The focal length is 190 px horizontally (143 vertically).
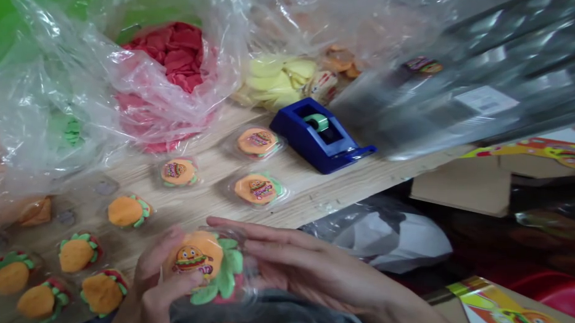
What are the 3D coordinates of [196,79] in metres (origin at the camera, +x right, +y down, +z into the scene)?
(-0.159, -0.215, 0.352)

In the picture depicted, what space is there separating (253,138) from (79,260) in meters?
0.372

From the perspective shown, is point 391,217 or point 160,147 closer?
point 160,147

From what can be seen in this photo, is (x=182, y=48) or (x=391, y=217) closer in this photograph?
(x=182, y=48)

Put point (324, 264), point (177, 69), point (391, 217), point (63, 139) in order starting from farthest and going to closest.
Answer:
point (391, 217) → point (177, 69) → point (63, 139) → point (324, 264)

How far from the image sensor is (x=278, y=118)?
0.366m

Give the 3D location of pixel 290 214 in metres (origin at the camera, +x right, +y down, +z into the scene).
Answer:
(0.005, 0.111, 0.347)

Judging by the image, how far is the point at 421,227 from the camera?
911mm

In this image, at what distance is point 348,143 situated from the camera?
1.229ft

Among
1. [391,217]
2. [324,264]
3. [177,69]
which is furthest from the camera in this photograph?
[391,217]

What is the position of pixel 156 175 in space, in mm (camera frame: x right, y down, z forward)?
(-210, 32, 285)

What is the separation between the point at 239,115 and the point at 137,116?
0.201 meters

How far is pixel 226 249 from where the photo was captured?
16.4 cm

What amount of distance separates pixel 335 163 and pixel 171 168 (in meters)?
0.250

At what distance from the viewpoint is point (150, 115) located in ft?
0.809

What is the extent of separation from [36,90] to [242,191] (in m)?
0.355

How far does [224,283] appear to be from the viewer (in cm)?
14.7

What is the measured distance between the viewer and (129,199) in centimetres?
23.5

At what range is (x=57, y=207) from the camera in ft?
0.699

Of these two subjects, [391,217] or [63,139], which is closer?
[63,139]

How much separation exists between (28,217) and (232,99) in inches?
18.65

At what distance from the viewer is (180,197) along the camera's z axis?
29.9 cm

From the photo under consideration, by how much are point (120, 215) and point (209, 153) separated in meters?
0.212
